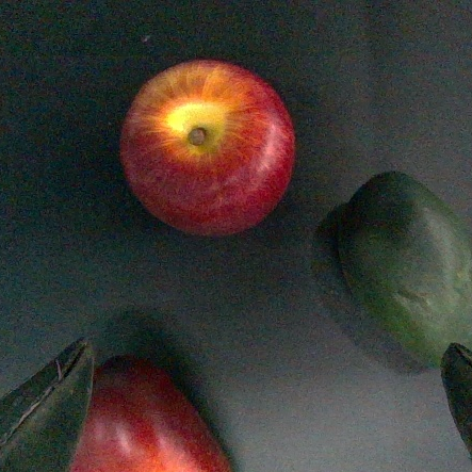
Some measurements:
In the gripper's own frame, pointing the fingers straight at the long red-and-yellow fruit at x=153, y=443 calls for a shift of 4 centimeters left and 9 centimeters down.
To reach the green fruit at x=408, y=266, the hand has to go right.
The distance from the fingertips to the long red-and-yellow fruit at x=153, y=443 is 10 centimeters.
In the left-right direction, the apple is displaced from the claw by 2 centimeters left.
